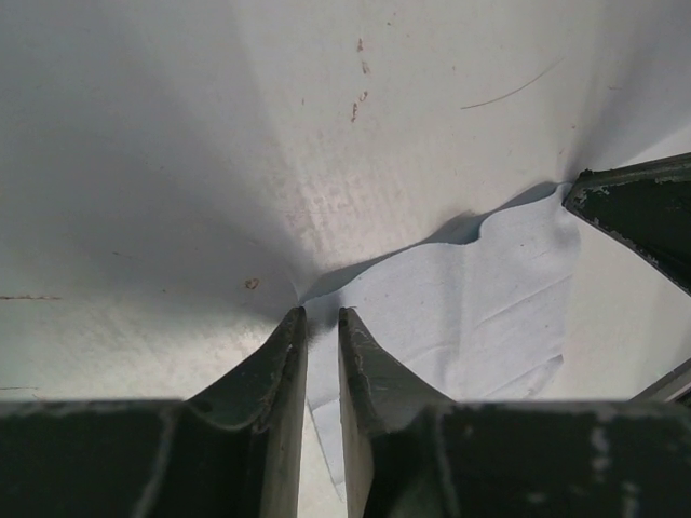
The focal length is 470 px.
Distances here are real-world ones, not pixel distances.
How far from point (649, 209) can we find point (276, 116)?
0.431 feet

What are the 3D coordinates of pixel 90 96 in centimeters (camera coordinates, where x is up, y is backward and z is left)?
(3.4, -9.4, 5.3)

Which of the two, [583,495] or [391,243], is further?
[391,243]

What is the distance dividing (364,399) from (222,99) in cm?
7.5

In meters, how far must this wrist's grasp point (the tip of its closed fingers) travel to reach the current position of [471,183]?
0.067

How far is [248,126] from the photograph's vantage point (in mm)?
113

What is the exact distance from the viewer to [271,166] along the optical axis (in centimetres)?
12.1

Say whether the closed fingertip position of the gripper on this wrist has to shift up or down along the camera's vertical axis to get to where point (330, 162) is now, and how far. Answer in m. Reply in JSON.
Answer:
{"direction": "up", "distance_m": 0.045}

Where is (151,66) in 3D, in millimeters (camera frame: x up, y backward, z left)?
(41, -96, 41)

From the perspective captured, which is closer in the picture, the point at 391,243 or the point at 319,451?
the point at 391,243

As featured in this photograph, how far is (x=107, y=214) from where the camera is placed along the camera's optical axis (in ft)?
0.351

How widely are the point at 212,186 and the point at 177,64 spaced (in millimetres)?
29

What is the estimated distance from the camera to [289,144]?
0.393ft

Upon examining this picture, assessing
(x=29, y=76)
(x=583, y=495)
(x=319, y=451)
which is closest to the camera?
(x=583, y=495)

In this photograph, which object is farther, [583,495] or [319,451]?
[319,451]

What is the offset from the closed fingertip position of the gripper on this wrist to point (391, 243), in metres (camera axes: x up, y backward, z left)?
(0.023, -0.005, -0.023)

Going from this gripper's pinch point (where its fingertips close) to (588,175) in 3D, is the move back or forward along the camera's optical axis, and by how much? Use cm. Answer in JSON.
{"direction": "forward", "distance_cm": 2.8}

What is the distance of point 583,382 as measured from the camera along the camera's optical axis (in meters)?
0.282

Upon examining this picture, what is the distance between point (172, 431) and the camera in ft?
0.104

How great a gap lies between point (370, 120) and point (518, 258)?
96 millimetres

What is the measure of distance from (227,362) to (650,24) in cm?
17.9

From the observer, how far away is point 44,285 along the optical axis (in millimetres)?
108

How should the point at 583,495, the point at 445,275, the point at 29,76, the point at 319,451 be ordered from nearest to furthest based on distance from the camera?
the point at 583,495, the point at 29,76, the point at 445,275, the point at 319,451

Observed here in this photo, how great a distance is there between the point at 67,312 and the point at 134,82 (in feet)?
0.197

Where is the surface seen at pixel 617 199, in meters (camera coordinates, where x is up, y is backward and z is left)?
(0.021, -0.168, -0.096)

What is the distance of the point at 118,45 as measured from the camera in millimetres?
92

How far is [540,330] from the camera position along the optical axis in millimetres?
228
